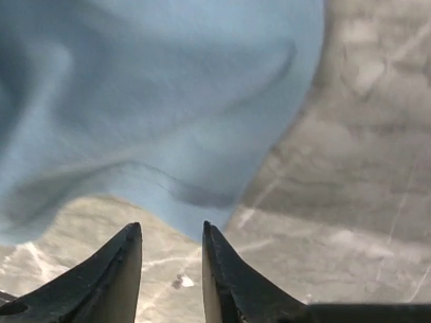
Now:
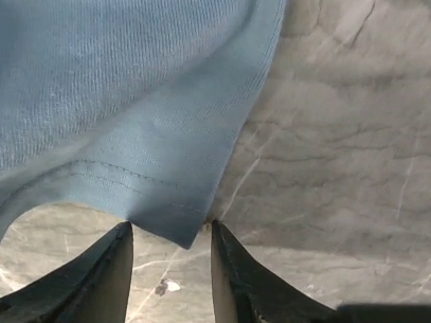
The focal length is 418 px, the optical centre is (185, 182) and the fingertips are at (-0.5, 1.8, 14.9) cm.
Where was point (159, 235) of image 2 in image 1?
[184, 234]
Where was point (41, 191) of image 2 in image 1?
[94, 183]
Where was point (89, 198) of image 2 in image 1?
[129, 195]
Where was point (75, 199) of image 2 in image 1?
[117, 194]
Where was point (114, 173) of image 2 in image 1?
[155, 175]
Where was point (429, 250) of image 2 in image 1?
[413, 274]
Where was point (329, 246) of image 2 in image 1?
[329, 261]
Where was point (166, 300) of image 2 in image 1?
[179, 294]
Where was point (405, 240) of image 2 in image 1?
[393, 263]
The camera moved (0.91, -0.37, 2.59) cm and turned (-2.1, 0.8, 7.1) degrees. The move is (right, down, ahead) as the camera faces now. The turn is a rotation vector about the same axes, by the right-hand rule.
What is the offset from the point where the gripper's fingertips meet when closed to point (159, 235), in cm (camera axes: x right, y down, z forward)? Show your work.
Match in image 1: (184, 234)
Lens distortion: small
With the camera's turn undone = (184, 234) rotated by (2.1, -0.8, -7.1) degrees = (184, 219)
Disparity in x = 184 - 159 = 25 px
Pixels from centre = 184 - 185 = -1 px
Depth = (focal length * move right - pixels from centre * move ahead) / disparity = (418 * 0.91 - (-1) * 2.59) / 25 = (380.38 - (-2.59)) / 25 = 382.97 / 25 = 15.3 cm
Right of the camera = (x - centre x) * depth / focal length = (159 - 185) * 15.3 / 418 = -1.0 cm
Down from the camera = (y - centre y) * depth / focal length = (235 - 182) * 15.3 / 418 = 1.9 cm
Offset = (right, down, depth) - fingertips = (-1.0, 1.9, 15.3) - (-0.5, 1.8, 14.9) = (-0.5, 0.1, 0.4) cm
Between the fingers? yes
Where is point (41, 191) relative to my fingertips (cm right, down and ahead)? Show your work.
Match in image 1: (94, 183)
Lens distortion: small
With the camera's turn undone = (94, 183) rotated by (2.1, -0.8, -7.1) degrees = (88, 179)
Disparity in x = 88 - 41 = 47 px
Pixels from centre = 88 - 185 = -97 px
Depth = (focal length * move right - pixels from centre * move ahead) / disparity = (418 * 0.91 - (-97) * 2.59) / 47 = (380.38 - (-251.23)) / 47 = 631.61 / 47 = 13.4 cm
Right of the camera = (x - centre x) * depth / focal length = (41 - 185) * 13.4 / 418 = -4.6 cm
Down from the camera = (y - centre y) * depth / focal length = (191 - 182) * 13.4 / 418 = 0.3 cm
Offset = (right, down, depth) - fingertips = (-4.6, 0.3, 13.4) - (-0.5, 1.8, 14.9) = (-4.1, -1.5, -1.5) cm
Between the fingers? no
